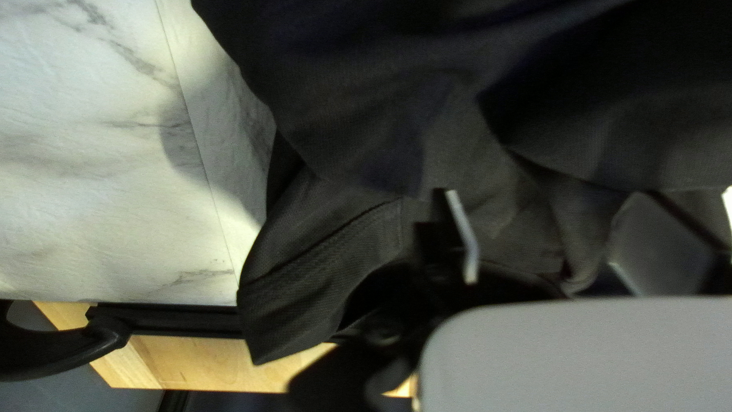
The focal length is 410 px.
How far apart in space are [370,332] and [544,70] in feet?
0.35

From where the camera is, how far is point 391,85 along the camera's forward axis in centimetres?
11.9

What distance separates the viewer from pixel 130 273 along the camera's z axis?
0.25m

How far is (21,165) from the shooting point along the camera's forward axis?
7.45 inches

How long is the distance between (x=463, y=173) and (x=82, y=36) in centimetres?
14.6

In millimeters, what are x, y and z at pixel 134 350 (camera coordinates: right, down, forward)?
(-190, 110, 336)

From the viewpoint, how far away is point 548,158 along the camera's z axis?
5.62 inches

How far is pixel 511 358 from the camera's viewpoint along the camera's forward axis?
0.07m

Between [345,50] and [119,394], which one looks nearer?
[345,50]

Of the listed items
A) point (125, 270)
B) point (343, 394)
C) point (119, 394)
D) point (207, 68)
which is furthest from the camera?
point (119, 394)

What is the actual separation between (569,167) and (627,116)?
0.89 inches

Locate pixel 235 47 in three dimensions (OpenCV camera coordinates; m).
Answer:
(-0.039, -0.049, 0.121)

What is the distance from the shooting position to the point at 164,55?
153 millimetres

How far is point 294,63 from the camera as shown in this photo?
0.11 m

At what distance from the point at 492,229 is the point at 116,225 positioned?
0.628 feet

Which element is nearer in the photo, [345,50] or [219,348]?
[345,50]

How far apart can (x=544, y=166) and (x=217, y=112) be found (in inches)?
5.11

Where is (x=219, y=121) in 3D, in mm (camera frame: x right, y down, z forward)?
(-62, -40, 173)

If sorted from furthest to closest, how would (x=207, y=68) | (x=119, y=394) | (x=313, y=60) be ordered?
(x=119, y=394), (x=207, y=68), (x=313, y=60)

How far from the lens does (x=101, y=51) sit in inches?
5.98

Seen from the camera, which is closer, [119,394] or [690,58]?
[690,58]

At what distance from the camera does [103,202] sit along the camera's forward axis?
0.675 ft
